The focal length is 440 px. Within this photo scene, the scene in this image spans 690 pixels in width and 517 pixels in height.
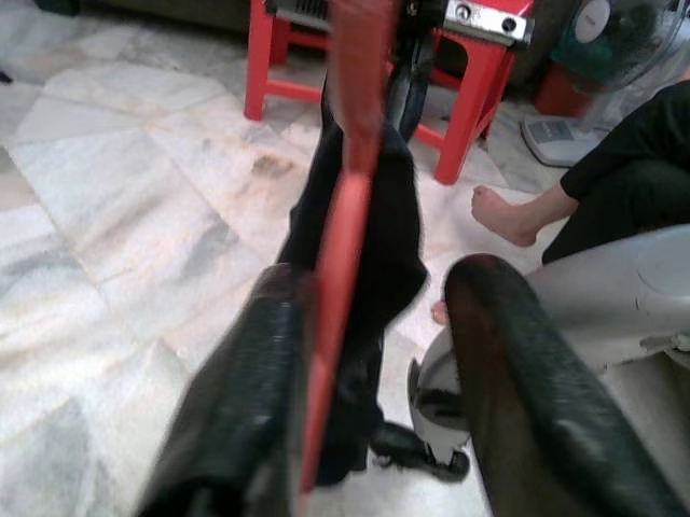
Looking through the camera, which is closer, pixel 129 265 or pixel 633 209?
pixel 633 209

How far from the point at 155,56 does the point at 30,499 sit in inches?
50.83

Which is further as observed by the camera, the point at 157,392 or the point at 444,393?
the point at 157,392

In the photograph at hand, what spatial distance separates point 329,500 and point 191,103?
114.7cm

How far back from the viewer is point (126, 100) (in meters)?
1.27

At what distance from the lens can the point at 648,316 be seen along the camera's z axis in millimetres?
285

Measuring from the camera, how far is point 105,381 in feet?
2.63

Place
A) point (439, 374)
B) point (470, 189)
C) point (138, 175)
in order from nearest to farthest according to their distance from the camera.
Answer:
point (439, 374)
point (138, 175)
point (470, 189)

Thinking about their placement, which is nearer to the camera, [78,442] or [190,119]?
[78,442]

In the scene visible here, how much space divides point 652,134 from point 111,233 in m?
1.11

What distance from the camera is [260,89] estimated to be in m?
1.25

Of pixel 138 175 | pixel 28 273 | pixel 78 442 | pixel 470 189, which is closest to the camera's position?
pixel 78 442

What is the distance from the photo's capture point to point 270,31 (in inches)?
47.50

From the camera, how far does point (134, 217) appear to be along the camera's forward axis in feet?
3.39

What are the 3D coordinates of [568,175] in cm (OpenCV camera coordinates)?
(44.2, -16.4, 86.9)

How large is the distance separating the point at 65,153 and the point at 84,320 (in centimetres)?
51.1

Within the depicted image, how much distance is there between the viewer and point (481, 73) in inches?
41.08

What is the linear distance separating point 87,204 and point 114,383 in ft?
1.54

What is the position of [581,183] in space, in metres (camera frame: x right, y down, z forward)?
(0.457, -0.143, 0.848)

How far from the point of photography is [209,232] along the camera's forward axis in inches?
41.24

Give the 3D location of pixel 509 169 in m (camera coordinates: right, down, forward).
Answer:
(0.525, -0.285, 1.418)

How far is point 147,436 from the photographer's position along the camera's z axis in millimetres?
761

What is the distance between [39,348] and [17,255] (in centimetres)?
24.0
